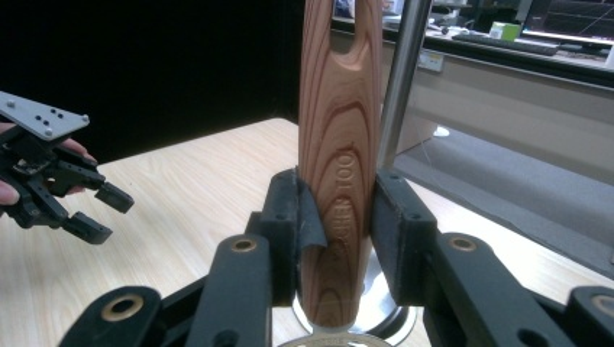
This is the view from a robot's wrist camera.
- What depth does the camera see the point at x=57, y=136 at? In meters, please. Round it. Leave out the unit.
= 0.30
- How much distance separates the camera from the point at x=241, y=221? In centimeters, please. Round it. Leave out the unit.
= 46
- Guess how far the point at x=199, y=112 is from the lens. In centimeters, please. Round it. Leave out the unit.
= 132
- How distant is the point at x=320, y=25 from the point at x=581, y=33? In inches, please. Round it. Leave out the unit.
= 74
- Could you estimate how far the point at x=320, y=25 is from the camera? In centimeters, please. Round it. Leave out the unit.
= 8
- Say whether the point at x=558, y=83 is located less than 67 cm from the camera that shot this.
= No.
